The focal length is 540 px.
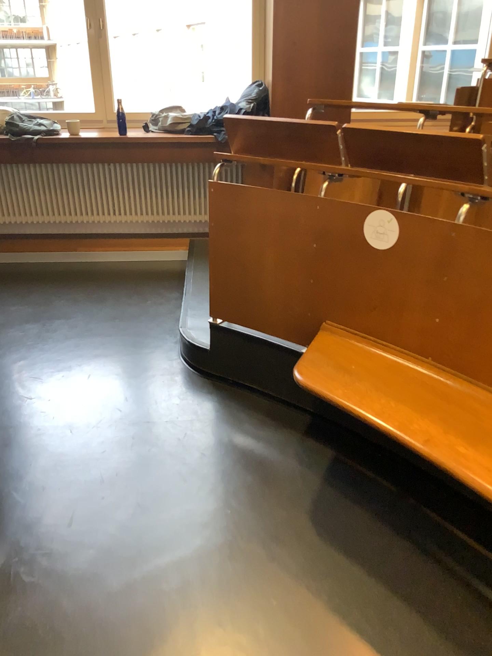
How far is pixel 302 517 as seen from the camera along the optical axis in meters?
1.93

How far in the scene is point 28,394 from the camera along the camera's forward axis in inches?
104

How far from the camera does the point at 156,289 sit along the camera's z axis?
153 inches

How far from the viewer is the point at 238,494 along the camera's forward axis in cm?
204

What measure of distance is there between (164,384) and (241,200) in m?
1.02

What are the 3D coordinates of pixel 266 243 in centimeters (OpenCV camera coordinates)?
(9, -33, 229)

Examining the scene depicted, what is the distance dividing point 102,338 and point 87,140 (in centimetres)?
175

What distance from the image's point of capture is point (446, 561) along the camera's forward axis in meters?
1.76

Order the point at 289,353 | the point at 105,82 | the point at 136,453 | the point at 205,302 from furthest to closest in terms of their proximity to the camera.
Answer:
the point at 105,82 → the point at 205,302 → the point at 289,353 → the point at 136,453

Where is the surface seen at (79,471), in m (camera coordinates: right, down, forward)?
(-0.65, 0.60, 2.15)

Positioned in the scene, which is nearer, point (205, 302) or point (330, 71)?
point (205, 302)

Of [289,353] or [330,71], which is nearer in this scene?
[289,353]

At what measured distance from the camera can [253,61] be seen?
4.52 metres

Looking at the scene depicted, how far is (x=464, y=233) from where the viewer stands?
5.58 ft

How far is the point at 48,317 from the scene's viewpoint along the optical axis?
3463 millimetres

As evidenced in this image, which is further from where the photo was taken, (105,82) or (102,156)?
(105,82)

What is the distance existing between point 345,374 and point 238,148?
3.58ft

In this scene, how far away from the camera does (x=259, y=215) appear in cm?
226

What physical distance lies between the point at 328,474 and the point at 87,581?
3.14 ft

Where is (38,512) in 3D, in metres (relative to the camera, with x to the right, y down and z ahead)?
(-0.74, 0.69, 1.95)

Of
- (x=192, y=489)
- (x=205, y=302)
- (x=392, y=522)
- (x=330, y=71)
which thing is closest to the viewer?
(x=392, y=522)

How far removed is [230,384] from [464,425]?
1.31m

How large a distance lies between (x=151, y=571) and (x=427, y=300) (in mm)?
1280
